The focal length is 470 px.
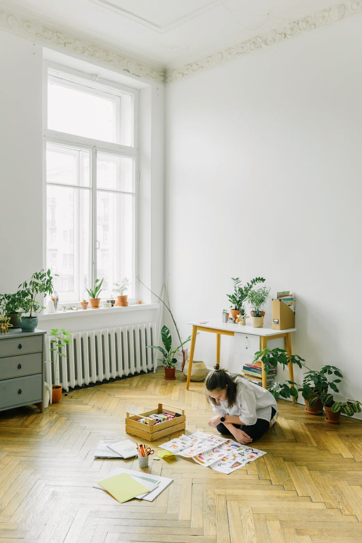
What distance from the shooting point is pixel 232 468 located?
2973mm

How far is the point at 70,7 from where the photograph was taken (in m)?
4.24

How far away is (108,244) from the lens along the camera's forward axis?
5.46 metres

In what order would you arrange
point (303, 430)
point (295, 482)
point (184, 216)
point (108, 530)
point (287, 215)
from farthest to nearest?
point (184, 216), point (287, 215), point (303, 430), point (295, 482), point (108, 530)

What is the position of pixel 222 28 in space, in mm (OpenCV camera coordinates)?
(401, -2356, 4551)

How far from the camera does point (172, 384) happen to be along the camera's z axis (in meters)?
4.94

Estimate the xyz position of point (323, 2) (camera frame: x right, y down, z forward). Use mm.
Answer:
(1211, -2289, 3992)

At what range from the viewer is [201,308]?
5246mm

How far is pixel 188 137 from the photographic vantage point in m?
5.34

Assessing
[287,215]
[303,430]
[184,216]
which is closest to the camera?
[303,430]

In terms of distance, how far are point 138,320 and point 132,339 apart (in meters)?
0.28

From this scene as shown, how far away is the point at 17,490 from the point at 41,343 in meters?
1.48

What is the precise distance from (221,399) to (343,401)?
129 centimetres

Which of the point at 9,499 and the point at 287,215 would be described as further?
the point at 287,215

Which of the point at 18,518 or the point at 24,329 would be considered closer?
the point at 18,518

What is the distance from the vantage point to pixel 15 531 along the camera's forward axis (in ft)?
7.54

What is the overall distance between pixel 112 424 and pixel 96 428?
0.50 feet

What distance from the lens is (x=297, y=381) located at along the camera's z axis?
4.32 m

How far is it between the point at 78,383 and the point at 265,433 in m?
2.02

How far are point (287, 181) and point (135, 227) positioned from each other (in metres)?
2.01

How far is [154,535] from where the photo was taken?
2.29m

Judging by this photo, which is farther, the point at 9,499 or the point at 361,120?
the point at 361,120

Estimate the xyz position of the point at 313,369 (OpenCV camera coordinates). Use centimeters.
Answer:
(119, 88, 421)
